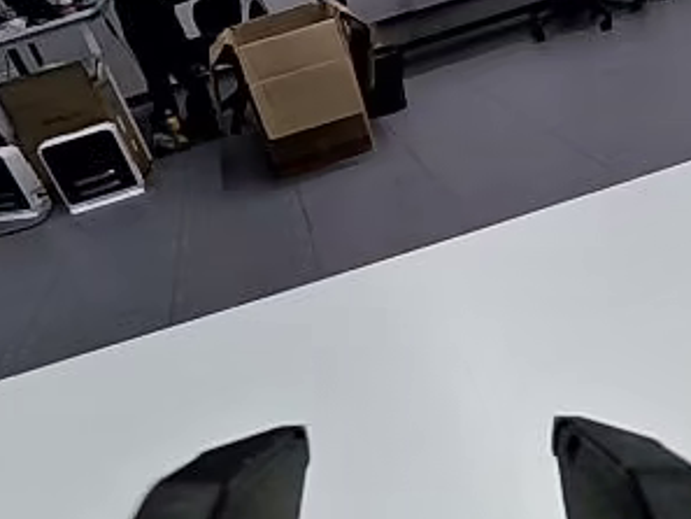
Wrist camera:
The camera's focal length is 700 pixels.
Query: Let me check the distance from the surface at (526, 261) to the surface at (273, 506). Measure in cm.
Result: About 32.0 cm, straight-line.
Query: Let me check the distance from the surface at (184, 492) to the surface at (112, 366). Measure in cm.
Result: About 36.2 cm, straight-line.
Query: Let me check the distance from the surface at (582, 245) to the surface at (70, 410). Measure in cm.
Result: About 28.7 cm, straight-line.
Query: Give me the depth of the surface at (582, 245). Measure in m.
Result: About 0.382 m.
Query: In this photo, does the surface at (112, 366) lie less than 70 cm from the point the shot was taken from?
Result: Yes
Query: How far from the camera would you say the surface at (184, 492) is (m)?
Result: Roughly 0.074 m from the viewpoint.
